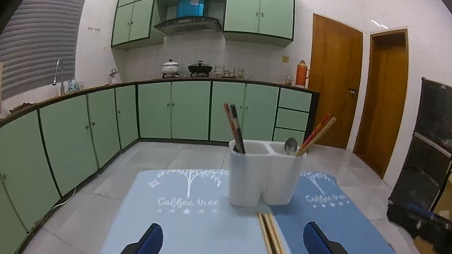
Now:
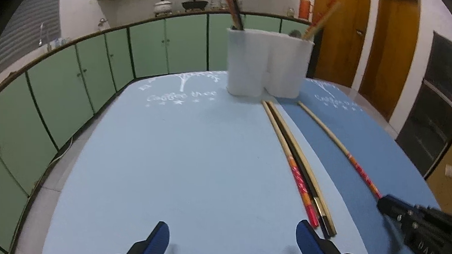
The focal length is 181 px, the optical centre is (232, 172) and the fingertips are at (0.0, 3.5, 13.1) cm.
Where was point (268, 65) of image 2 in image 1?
[265, 180]
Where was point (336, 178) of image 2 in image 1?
out of view
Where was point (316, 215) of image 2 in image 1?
out of view
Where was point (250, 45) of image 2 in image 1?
[250, 166]
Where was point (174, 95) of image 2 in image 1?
[181, 202]
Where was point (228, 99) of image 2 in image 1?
[228, 212]
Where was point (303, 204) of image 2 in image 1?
out of view
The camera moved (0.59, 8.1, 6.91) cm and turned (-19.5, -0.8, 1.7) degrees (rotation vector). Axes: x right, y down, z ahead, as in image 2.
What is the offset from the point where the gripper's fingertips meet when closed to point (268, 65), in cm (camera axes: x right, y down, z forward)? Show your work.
Match in image 1: (265, 180)
Lens distortion: too large to triangulate
Depth ≈ 27.1 cm
Right of the camera ≈ 6.2 cm
Down from the camera ≈ -18.7 cm
From the fingertips = (right, down, depth) − fingertips = (6.2, -18.7, 27.1) − (0.0, 3.5, 13.1) = (6.2, -22.2, 14.0) cm
Between the fingers? no
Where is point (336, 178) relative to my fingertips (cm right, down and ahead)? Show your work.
Match in image 1: out of view, so can't triangulate
Depth ≈ 18.2 cm
Right of the camera ≈ 11.9 cm
Down from the camera ≈ 0.7 cm
From the fingertips = (right, down, depth) − fingertips = (11.9, 0.7, 18.2) − (0.0, 3.5, 13.1) = (11.9, -2.8, 5.1) cm
Between the fingers? no
